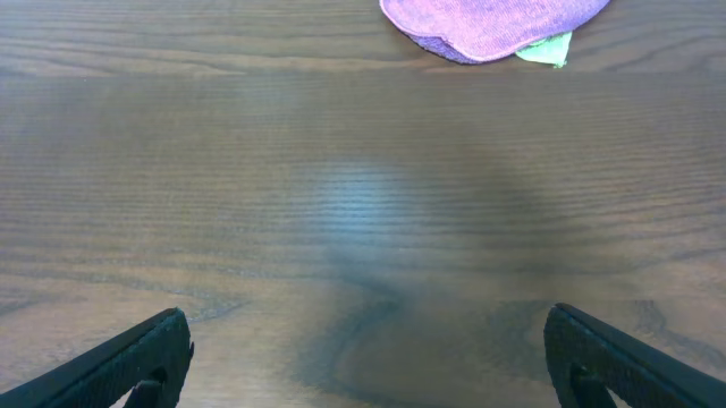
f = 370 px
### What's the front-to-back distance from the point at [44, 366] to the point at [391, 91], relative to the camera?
About 97 mm.

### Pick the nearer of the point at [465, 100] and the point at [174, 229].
The point at [174, 229].

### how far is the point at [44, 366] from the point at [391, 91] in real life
About 260 mm.

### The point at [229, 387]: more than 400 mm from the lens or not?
No.

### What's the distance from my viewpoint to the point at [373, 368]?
About 175 mm.

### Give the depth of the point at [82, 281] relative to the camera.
About 200 mm.

